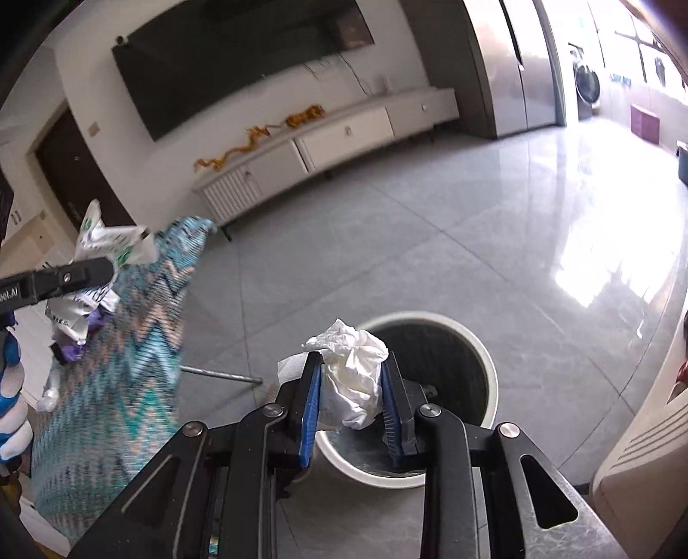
* **distance camera to the long white TV console @ (344, 142):** 139cm
* **closest to lens, the crumpled white tissue @ (353, 374) or the table @ (142, 344):** the crumpled white tissue
* **3D dist the round white trash bin @ (486, 366) to the table @ (142, 344):** 39cm
* **depth of the round white trash bin @ (486, 366):** 28cm
* **viewer distance to the spot at (407, 142):** 171cm
* **the spot at (362, 513) camera depth:** 39cm
